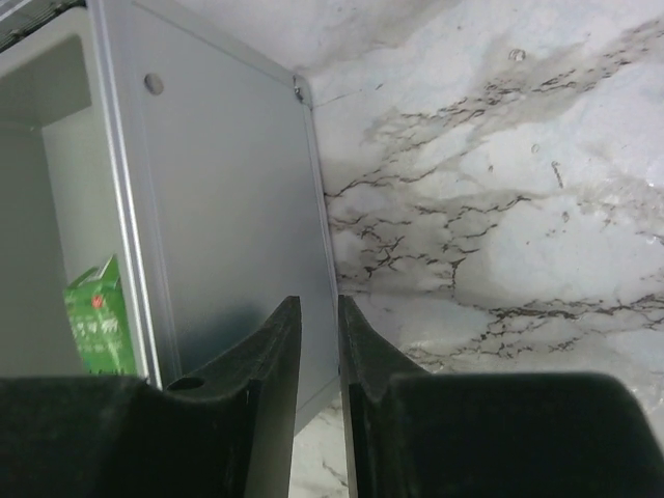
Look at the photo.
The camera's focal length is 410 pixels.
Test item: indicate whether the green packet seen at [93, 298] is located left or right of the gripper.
left
